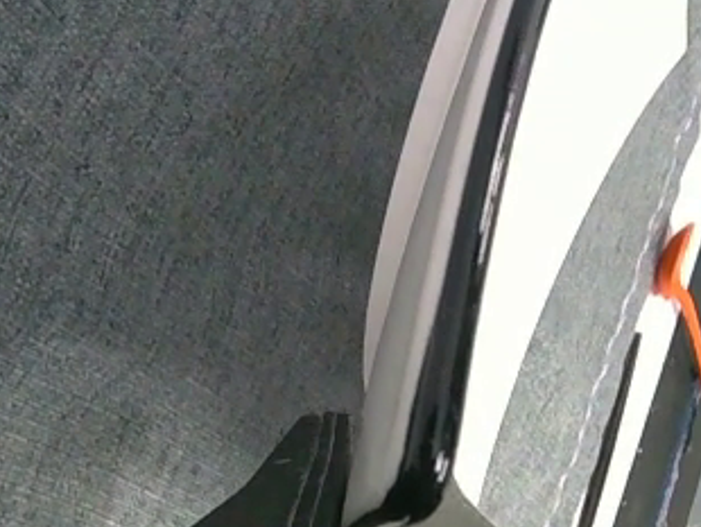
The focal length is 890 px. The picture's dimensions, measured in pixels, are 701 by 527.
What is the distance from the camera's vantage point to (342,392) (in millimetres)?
243

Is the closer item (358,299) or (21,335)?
(21,335)

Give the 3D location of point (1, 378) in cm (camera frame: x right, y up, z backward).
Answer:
(-6.3, -2.1, -16.2)

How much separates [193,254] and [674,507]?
17.41 inches

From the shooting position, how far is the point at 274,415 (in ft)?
0.727

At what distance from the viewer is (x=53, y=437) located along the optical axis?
0.562 ft

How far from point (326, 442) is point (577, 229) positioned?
0.252 m

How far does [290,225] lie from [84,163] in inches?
2.37

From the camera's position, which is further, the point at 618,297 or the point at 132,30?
the point at 618,297

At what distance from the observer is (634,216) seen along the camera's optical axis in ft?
1.334

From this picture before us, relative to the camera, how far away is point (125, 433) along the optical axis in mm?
185

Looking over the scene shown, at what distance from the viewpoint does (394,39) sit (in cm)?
24.2

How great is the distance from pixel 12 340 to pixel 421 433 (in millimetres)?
99

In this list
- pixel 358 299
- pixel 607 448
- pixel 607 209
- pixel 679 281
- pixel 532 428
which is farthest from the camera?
pixel 679 281

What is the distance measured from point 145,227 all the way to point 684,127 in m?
0.338

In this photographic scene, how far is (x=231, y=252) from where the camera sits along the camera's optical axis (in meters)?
0.204

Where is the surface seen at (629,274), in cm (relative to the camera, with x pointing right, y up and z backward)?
(13.2, -0.5, -41.2)

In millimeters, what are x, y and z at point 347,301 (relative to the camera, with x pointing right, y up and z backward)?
(-1, -11, -239)

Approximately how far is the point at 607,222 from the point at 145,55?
0.825ft

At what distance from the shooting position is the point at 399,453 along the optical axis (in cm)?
9.1

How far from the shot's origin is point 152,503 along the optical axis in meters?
0.193

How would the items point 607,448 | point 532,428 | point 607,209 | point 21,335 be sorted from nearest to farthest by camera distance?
point 21,335 → point 532,428 → point 607,209 → point 607,448

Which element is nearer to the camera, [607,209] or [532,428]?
[532,428]
